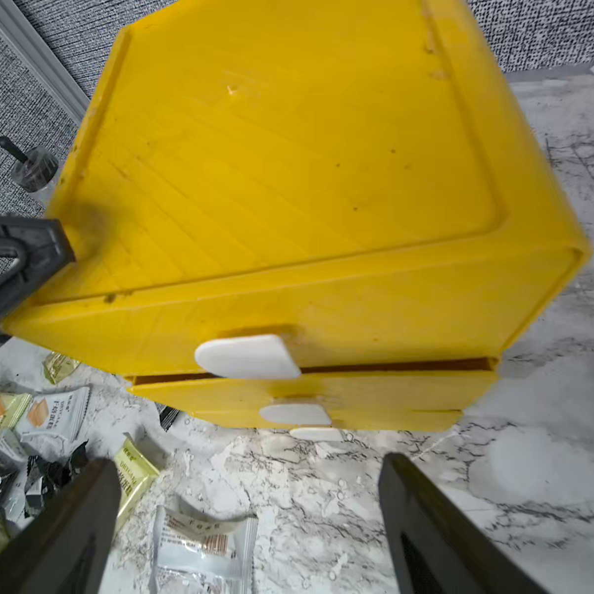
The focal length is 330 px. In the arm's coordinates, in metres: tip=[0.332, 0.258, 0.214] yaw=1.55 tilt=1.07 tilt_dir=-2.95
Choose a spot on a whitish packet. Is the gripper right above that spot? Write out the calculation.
Whitish packet: at (202, 545)
Going straight down, the gripper lands at: (345, 503)
Gap right in the picture ≈ -0.110 m
Gap up in the picture ≈ -0.026 m
Picture right, in the arm's axes = (cos(yaw), sin(yaw)) = (cos(1.55), sin(1.55)) = (0.021, 1.000)
Picture up, in the arm's axes = (-sin(yaw), cos(yaw)) = (-1.000, 0.021)
Move = gap right × picture right + gap up × picture up = -0.110 × (0.021, 1.000) + (-0.026) × (-1.000, 0.021) = (0.024, -0.111) m
Target = tip + move = (0.332, 0.258) + (0.024, -0.111) = (0.356, 0.147) m
Distance to move = √(0.024² + (-0.111)²) = 0.114 m
Lined up (within 0.02 m)? 0.114 ≥ 0.02, so no
